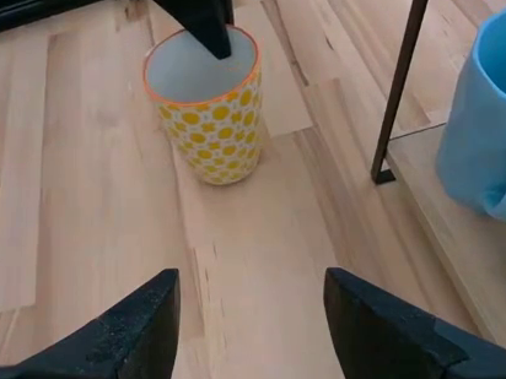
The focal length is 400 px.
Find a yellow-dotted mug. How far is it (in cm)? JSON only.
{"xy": [206, 102], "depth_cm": 26.5}
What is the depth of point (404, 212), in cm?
31.3
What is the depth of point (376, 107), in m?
0.367
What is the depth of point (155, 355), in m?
0.078
